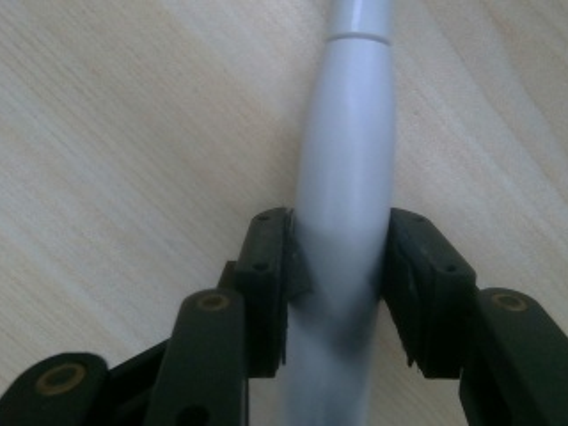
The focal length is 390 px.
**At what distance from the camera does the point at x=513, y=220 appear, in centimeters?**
The point at x=513, y=220 sits about 11.7 centimeters away.

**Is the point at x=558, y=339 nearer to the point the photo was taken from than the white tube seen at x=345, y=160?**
Yes

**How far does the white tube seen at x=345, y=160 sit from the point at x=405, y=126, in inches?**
About 1.6 inches, straight-line.

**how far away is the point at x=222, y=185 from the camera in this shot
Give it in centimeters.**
About 11.8 centimeters from the camera.

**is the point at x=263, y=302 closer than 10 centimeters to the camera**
Yes

